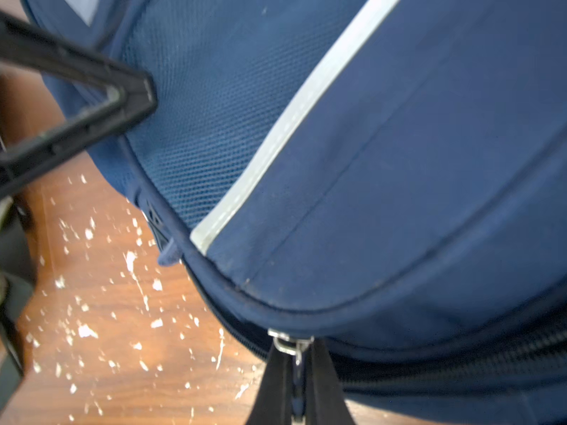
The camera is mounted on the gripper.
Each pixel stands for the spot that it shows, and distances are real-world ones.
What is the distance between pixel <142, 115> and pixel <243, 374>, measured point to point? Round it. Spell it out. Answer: Seven inches
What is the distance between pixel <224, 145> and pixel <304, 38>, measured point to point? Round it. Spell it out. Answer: Two inches
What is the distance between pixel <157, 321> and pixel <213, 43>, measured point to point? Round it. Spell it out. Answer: Eight inches
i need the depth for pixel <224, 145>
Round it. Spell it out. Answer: Four inches
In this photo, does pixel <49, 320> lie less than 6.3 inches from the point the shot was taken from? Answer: No
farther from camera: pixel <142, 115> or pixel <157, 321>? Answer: Pixel <157, 321>
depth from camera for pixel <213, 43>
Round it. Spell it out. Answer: Four inches
